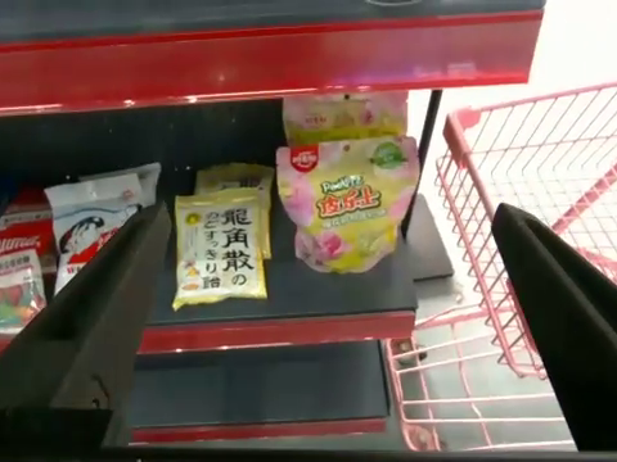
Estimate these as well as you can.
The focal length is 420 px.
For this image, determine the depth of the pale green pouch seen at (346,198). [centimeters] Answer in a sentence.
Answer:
The distance from the camera to the pale green pouch seen at (346,198) is 54.7 cm.
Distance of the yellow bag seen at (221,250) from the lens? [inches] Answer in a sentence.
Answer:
The yellow bag seen at (221,250) appears at a camera distance of 24.5 in.
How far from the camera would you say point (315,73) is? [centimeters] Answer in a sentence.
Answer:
Point (315,73) appears at a camera distance of 29.3 cm.
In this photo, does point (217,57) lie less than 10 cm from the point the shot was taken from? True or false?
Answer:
false
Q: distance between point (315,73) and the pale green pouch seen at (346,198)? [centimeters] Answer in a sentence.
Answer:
Measured point to point, point (315,73) and the pale green pouch seen at (346,198) are 26.7 cm apart.
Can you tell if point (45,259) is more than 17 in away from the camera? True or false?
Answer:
true
